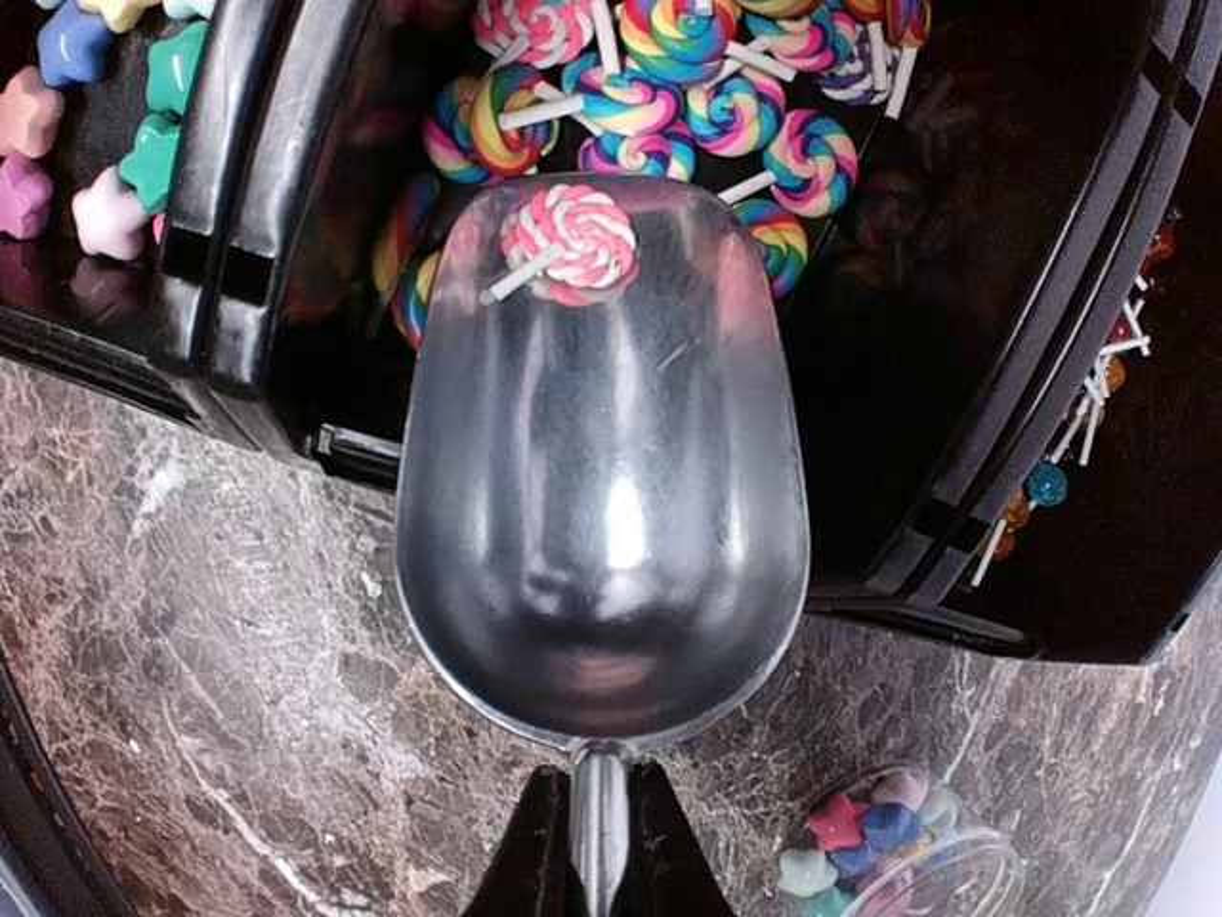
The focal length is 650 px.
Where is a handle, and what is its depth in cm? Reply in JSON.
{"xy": [600, 841], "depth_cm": 7.0}
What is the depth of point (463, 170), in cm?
12.5
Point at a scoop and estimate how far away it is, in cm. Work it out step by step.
Position in the image: (604, 545)
Endpoints: (398, 546), (808, 546)
Apparent size = 808 - 398 = 410 px
True size ≈ 5.8 cm
Depth = focal length * true size / apparent size = 650 * 5.8 / 410 = 9.2 cm
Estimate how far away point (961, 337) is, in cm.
9.9
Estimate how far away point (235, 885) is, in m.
0.176
